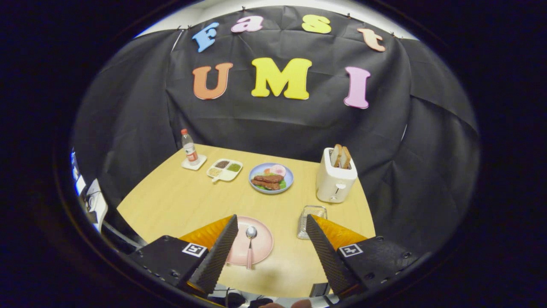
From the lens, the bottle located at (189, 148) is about 0.595 meters away.
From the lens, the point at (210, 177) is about 0.601 meters away.
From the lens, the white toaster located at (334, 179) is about 0.439 meters away.
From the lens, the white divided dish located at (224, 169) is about 0.643 meters away.
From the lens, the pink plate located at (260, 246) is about 0.317 meters away.
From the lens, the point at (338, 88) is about 0.648 meters away.
